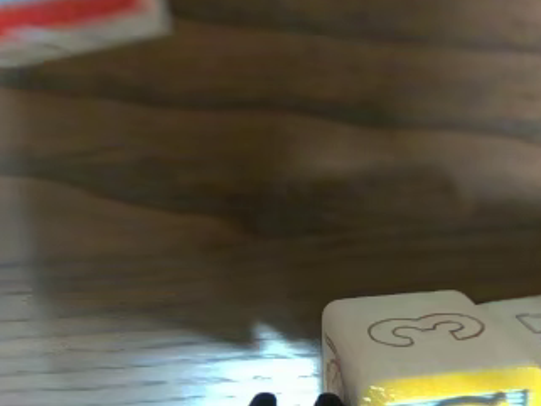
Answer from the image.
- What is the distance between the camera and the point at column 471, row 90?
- 10.1 centimeters
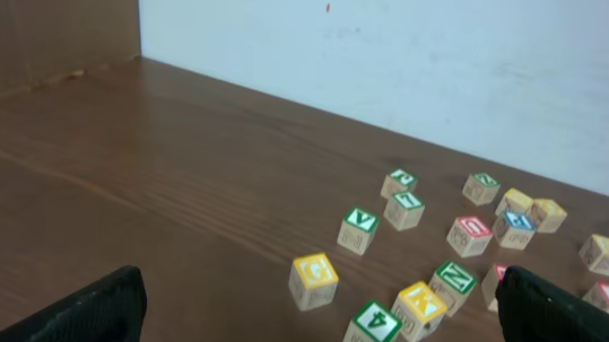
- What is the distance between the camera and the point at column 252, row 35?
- 62.5 centimeters
